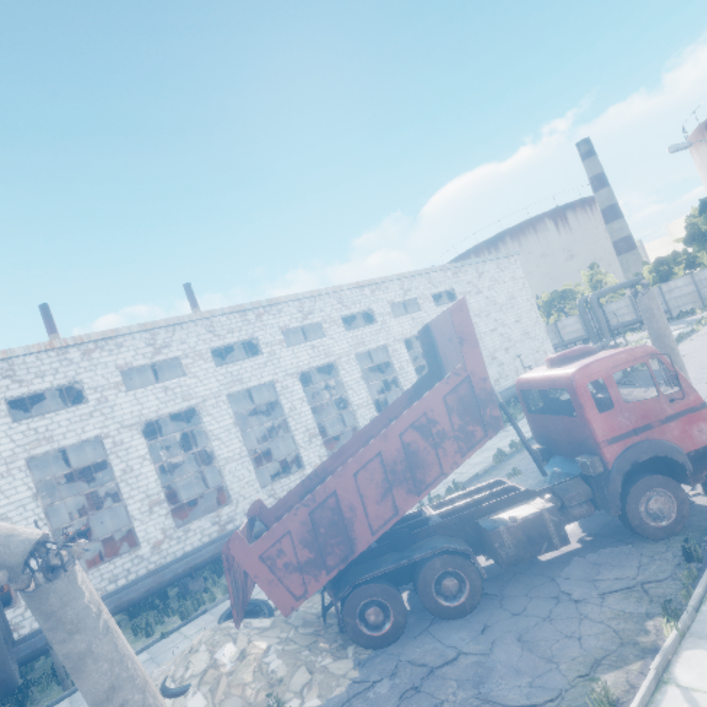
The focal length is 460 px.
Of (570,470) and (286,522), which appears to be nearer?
(286,522)

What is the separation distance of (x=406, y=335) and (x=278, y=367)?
1050cm

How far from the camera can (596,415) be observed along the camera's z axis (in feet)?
30.4

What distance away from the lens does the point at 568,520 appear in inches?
372

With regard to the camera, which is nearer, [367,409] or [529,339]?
[367,409]

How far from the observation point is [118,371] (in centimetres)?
2041

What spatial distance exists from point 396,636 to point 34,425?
55.1 ft

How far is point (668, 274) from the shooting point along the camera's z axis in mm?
51487

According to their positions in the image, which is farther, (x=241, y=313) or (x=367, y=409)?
(x=367, y=409)

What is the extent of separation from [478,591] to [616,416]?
433 cm

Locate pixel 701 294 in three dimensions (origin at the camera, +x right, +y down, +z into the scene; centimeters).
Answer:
(3472, -561, 4938)

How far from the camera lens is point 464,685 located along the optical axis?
23.0ft

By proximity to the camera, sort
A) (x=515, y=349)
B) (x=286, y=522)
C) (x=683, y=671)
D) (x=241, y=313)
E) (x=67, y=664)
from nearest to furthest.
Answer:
1. (x=67, y=664)
2. (x=683, y=671)
3. (x=286, y=522)
4. (x=241, y=313)
5. (x=515, y=349)

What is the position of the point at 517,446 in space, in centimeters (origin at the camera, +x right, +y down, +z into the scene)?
(696, 408, 2006)

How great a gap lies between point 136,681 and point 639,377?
94.5 feet

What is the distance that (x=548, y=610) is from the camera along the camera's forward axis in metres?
8.23

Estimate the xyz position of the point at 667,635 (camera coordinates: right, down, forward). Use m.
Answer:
(4.43, 4.02, 6.61)

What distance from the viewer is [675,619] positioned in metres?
6.81

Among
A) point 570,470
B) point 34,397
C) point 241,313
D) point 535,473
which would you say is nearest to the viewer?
point 570,470

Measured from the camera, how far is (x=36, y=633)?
1349 centimetres

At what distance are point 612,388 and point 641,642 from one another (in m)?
4.43

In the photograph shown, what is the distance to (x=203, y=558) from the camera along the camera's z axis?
16101 mm

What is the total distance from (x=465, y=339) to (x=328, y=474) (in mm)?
5041
